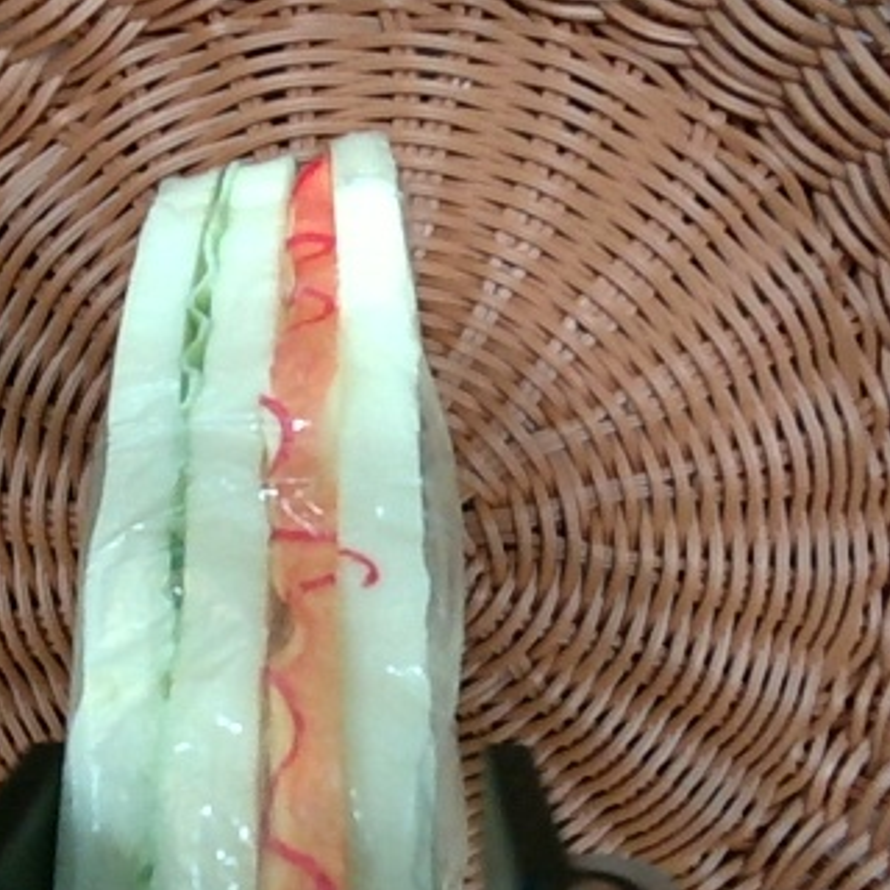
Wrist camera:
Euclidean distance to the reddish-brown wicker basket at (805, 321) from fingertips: 14 centimeters.
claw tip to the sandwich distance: 3 centimeters.
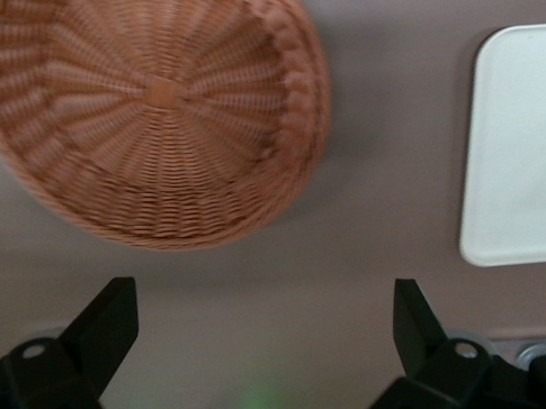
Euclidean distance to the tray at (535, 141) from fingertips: 38 centimeters.
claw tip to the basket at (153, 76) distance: 28 centimeters.
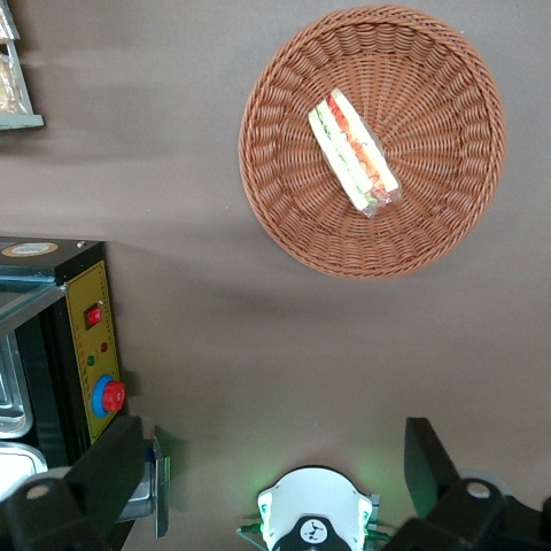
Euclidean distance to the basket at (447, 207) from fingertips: 44 centimeters.
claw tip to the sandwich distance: 35 centimeters.
